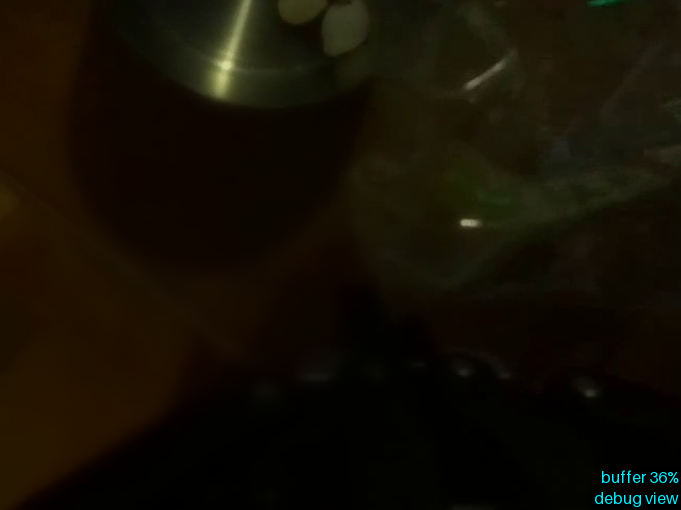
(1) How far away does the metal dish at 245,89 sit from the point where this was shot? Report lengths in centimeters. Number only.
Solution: 18.3
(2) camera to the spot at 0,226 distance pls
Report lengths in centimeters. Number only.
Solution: 22.3
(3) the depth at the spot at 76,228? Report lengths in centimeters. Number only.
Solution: 24.5
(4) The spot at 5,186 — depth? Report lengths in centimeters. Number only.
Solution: 23.6
